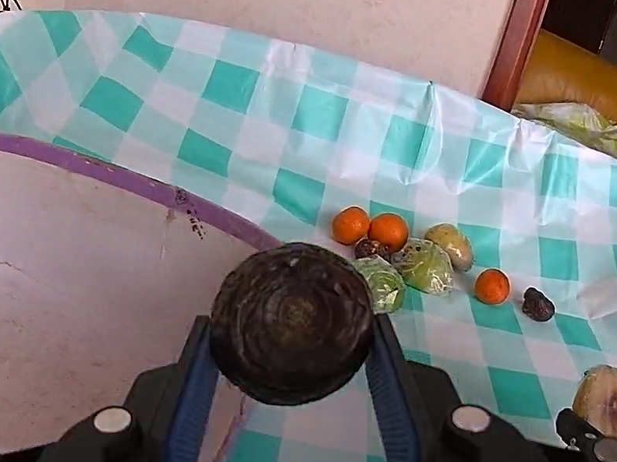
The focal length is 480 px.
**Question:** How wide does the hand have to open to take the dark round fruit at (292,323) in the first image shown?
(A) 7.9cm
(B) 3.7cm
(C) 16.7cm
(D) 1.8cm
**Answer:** B

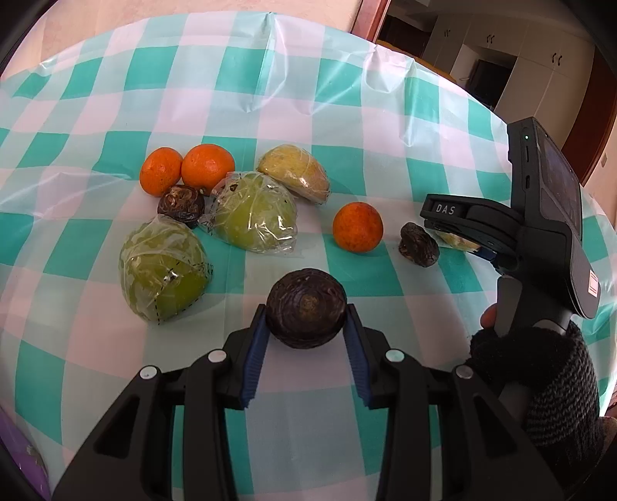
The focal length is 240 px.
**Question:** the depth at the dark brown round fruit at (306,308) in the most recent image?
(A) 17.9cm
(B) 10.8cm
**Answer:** B

